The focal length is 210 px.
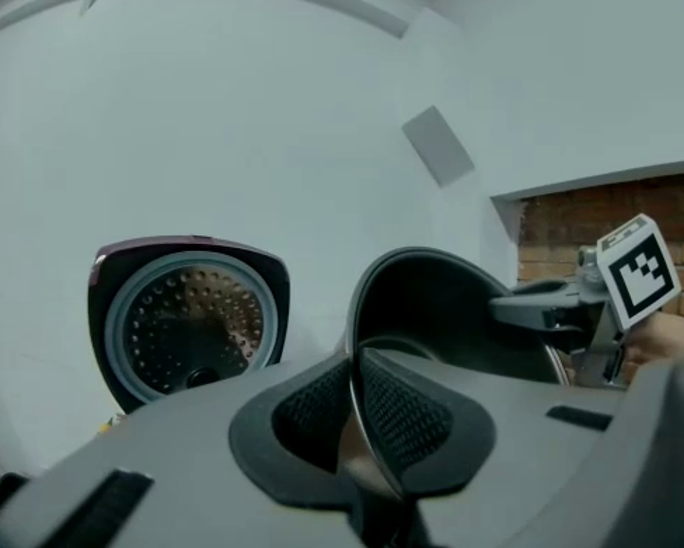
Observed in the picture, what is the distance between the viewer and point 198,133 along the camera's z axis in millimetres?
372

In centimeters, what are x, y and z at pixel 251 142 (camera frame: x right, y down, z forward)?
(-21.6, -30.3, 42.0)

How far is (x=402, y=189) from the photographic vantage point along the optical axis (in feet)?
1.907

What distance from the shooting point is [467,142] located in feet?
1.548

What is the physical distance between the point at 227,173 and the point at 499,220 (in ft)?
2.463

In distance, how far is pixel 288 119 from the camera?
44.2 centimetres

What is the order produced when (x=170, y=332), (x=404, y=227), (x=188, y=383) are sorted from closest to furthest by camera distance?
(x=170, y=332) < (x=188, y=383) < (x=404, y=227)

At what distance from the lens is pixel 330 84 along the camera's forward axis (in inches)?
18.32

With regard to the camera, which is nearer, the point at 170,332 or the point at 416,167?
the point at 170,332

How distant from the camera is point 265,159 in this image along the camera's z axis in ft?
1.435

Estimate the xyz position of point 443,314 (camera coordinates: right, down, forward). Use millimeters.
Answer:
(102, 43, 199)

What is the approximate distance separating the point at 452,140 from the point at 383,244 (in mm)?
359

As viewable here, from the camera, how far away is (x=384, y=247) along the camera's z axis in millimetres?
574

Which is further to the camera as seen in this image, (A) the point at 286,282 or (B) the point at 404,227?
(B) the point at 404,227

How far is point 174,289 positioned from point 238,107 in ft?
1.499

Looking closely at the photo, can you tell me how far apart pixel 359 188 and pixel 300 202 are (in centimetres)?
16.5

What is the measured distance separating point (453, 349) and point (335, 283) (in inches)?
13.99

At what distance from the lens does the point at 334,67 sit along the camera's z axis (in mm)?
461

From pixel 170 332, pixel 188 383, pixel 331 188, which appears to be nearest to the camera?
pixel 170 332

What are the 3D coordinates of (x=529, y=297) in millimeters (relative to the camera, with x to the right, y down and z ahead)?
(188, 29, 170)

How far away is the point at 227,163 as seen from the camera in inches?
16.05

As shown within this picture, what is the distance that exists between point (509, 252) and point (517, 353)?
1.737ft

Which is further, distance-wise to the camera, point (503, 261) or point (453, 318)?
point (503, 261)
